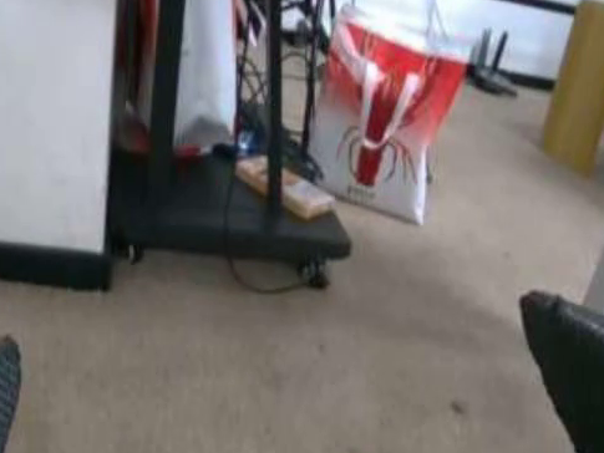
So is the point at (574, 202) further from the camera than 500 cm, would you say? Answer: No
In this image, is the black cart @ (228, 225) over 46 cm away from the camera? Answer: Yes
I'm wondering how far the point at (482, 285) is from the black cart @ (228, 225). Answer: 54 cm
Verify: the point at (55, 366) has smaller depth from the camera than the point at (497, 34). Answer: Yes
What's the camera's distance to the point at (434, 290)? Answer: 117 cm
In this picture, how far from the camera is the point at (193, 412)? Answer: 73 cm
